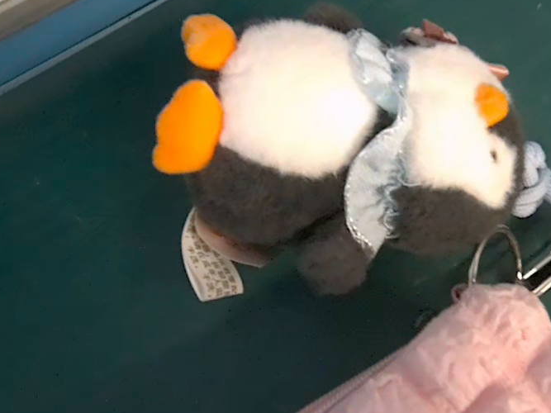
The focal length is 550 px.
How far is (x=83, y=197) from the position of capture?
9.19 inches

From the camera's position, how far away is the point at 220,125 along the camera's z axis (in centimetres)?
16.7

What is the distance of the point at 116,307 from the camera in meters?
0.22

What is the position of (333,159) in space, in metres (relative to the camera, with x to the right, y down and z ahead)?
(0.018, -0.013, 0.163)

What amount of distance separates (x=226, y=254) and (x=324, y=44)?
0.07 m

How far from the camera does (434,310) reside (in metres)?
0.20

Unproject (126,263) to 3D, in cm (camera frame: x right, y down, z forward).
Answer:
(-5.1, 2.0, 22.2)

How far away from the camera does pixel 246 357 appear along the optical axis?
204mm

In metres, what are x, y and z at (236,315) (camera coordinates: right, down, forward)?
(-0.012, 0.037, 0.209)

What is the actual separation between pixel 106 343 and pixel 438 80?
0.14m

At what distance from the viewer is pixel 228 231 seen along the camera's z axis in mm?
181

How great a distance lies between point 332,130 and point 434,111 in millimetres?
31

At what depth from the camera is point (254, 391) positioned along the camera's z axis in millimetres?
200

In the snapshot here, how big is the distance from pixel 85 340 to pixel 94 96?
0.09 m

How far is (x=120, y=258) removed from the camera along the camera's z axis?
223mm

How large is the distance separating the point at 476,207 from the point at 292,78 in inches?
2.61

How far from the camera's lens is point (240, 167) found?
0.17 meters
